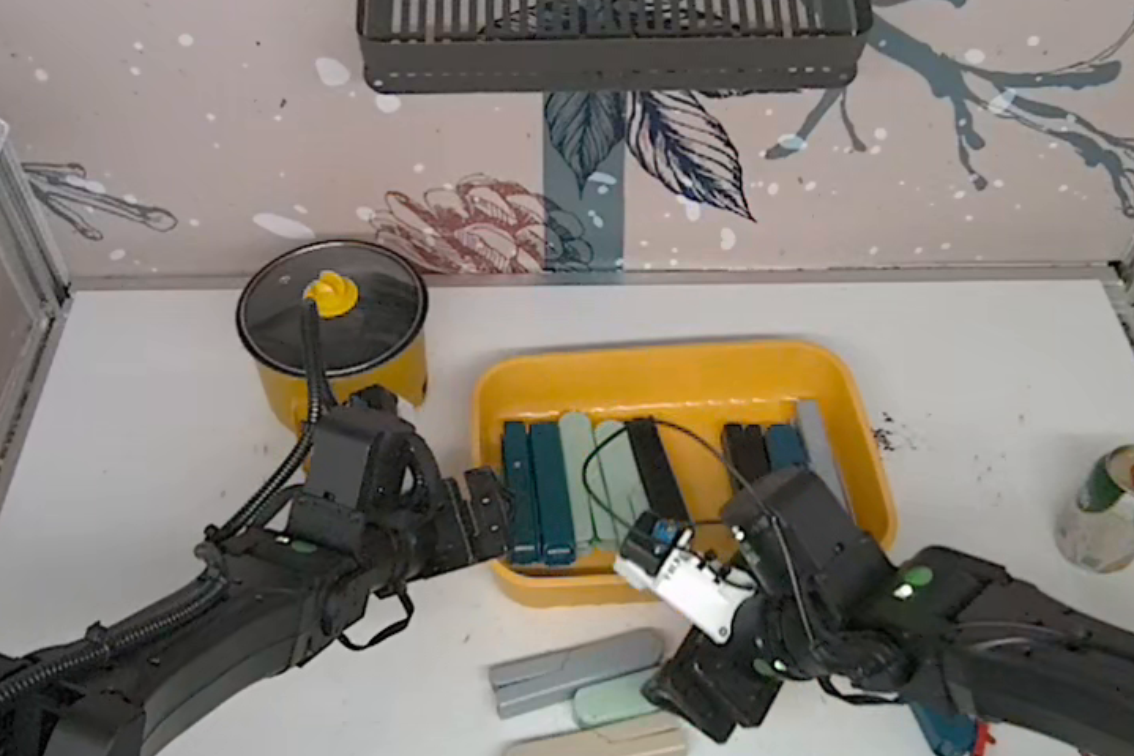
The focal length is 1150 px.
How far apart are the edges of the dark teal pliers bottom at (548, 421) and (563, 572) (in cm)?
14.9
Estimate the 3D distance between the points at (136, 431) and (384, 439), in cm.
47.9
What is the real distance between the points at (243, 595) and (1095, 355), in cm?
93.5
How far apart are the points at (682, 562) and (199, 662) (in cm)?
32.7
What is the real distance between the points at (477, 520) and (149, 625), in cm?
32.0
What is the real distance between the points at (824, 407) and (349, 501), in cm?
53.2
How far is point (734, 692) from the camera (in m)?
0.75
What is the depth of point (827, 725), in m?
0.92
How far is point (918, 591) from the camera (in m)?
0.62
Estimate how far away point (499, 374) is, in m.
1.08
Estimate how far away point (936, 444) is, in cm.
109.9
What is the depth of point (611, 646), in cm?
96.2
